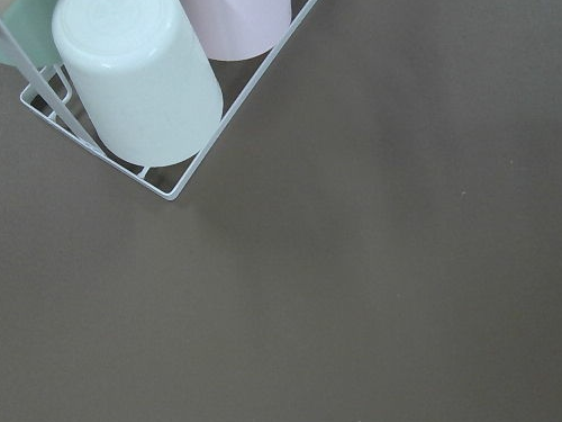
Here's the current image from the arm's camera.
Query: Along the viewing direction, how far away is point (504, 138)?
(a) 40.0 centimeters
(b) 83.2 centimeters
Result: a
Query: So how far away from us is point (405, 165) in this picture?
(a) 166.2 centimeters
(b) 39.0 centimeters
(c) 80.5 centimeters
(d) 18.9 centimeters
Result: b
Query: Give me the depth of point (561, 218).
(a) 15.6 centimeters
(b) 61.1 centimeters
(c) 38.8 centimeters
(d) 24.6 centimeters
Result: c
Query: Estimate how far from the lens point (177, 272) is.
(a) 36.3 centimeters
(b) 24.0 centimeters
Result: a
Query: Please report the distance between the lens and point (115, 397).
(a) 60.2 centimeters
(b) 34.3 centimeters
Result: b
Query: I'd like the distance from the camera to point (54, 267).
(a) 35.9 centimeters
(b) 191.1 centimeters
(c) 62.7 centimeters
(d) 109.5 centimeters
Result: a
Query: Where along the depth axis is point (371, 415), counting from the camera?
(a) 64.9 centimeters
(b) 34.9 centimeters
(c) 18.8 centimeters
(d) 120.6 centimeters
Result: b
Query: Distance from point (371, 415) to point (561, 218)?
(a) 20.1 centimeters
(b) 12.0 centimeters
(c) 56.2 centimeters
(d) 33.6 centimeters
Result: a
